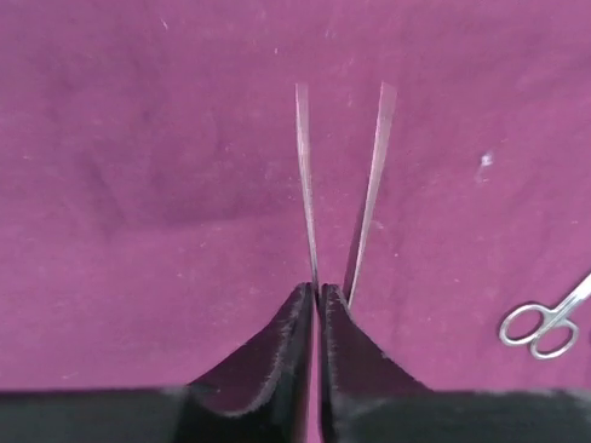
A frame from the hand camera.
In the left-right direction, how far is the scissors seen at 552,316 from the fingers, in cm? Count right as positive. +11.8
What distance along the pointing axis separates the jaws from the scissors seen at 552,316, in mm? 42
